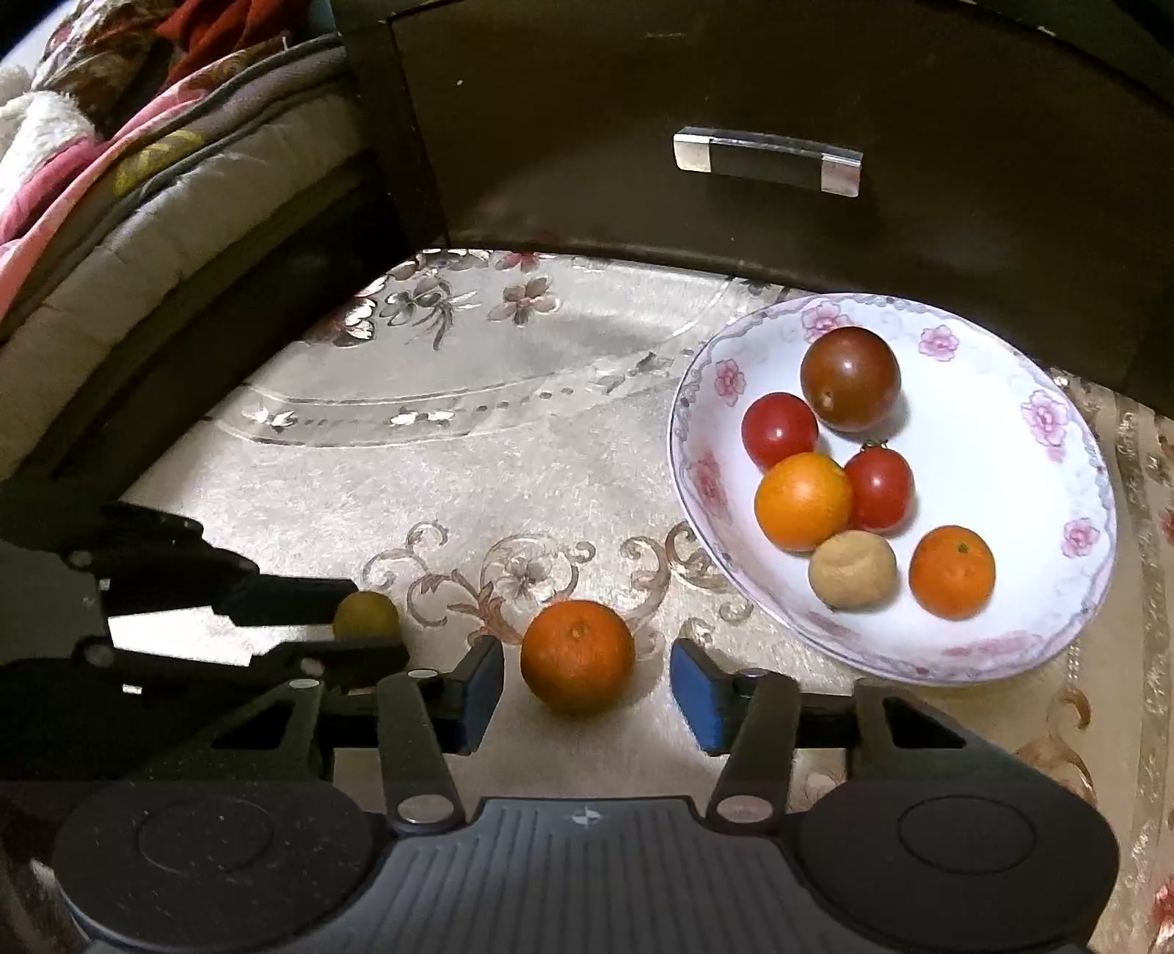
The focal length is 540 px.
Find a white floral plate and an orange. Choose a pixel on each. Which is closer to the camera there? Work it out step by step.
White floral plate: pixel (1041, 470), depth ≈ 16.8 cm
Orange: pixel (577, 654), depth ≈ 13.2 cm
Depths: 13.2 < 16.8
Answer: orange
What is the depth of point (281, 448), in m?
0.258
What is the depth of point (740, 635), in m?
0.176
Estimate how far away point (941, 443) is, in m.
0.194
